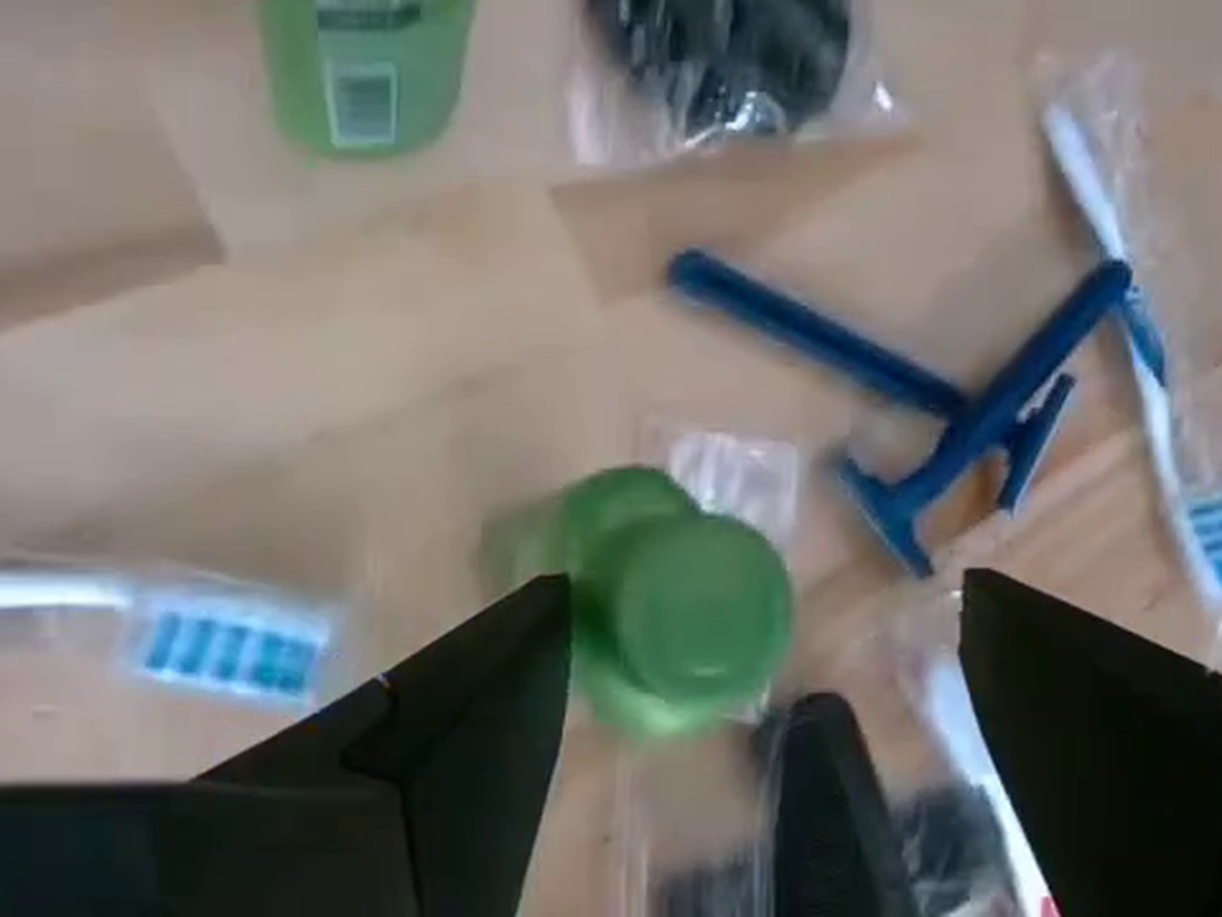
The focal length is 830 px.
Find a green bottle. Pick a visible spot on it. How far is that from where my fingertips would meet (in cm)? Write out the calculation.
Where the fingertips would meet: pixel (778, 598), depth: about 10.9 cm
Green bottle: pixel (365, 54), depth: about 14.3 cm
Ahead = object depth - fingertip depth = 14.3 - 10.9 = 3.4 cm
Right of the fingertips: about -6.9 cm
Down from the fingertips: about -8.9 cm
Distance = sqrt(ahead^2 + right^2 + down^2) = sqrt(3.4^2 + (-6.9)^2 + (-8.9)^2) = 11.8 cm
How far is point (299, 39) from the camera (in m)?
0.140
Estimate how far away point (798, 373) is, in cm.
21.4
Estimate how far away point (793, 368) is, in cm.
21.4
